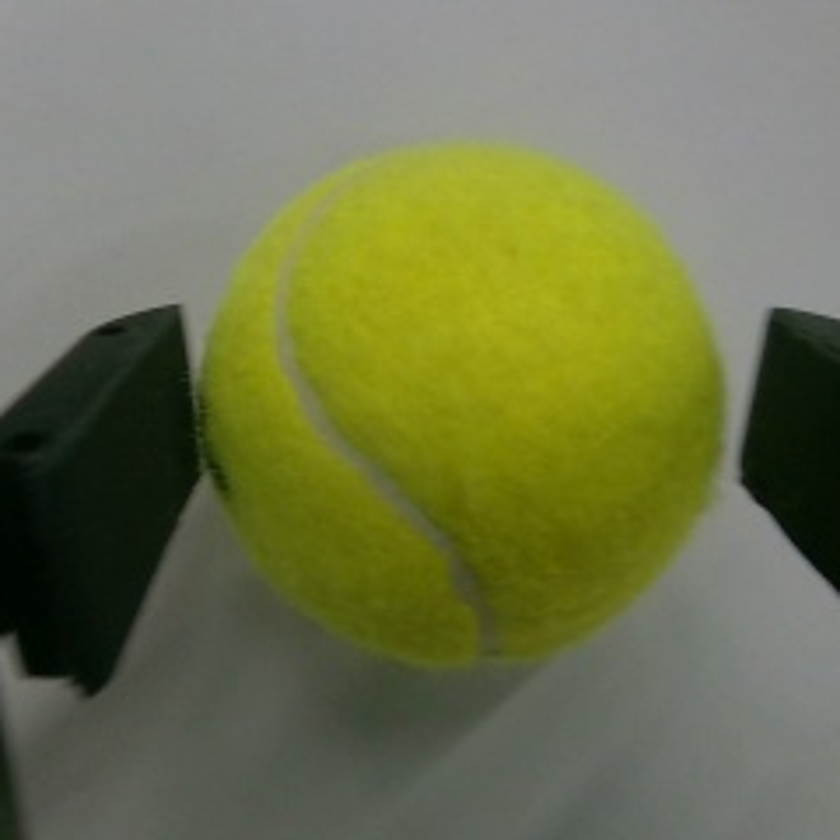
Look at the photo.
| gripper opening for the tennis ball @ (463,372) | 6.5 centimeters |
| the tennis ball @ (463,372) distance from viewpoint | 8.2 centimeters |
